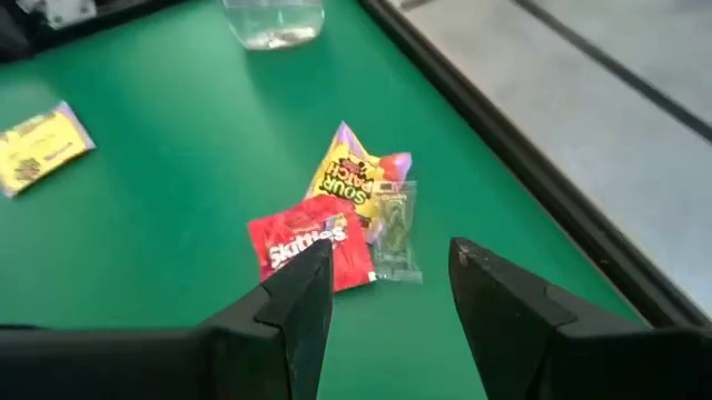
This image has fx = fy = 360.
**Question:** The yellow Sour Patch packet at (48, 139) doesn't move. Which way, right or left, does the yellow candy packet at (349, 170) need to travel in the image to reach it?
**Answer:** left

**Question:** In this photo, is the gripper on the right or the left side of the red packet at (323, 218)?
**Answer:** right

**Question:** Does the yellow Sour Patch packet at (48, 139) need to move down or up in the image so that it reaches the red packet at (323, 218)?
**Answer:** down

